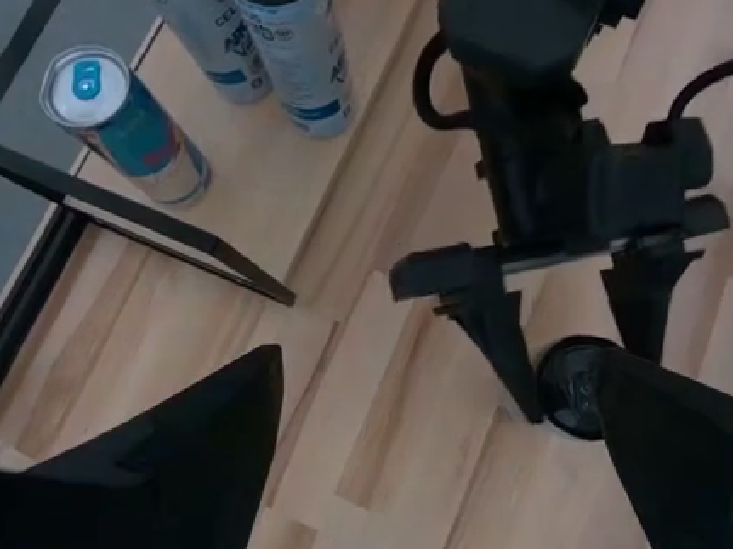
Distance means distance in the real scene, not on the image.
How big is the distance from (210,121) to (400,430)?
29.2 centimetres

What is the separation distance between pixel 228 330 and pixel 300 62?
22.5cm

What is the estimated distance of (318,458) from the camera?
1.414ft

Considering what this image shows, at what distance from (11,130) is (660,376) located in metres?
1.82

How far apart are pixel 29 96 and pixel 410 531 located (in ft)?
5.42

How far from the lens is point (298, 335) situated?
0.46 metres

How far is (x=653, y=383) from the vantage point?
8.5 centimetres

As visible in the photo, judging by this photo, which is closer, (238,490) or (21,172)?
(238,490)

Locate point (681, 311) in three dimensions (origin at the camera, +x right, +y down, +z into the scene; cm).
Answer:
(25.6, 3.0, 42.9)

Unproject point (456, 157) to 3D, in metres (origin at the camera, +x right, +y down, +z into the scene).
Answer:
(0.079, -0.102, 0.478)

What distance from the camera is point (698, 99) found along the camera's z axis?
0.47 m

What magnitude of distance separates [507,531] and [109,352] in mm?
348

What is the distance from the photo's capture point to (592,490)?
40.6 cm

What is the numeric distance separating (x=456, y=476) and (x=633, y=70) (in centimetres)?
38.6

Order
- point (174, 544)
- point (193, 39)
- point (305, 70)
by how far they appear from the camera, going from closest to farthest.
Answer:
point (174, 544), point (305, 70), point (193, 39)

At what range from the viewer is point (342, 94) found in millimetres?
399

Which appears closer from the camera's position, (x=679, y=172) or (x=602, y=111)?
(x=679, y=172)

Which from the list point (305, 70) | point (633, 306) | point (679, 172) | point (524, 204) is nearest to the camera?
point (679, 172)

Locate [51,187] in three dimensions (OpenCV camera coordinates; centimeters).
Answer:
(-17.1, -4.7, 31.0)

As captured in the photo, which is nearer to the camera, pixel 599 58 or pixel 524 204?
pixel 524 204

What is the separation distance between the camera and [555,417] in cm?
28.2

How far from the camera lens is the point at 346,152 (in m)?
0.45

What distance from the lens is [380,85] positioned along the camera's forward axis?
50.0cm
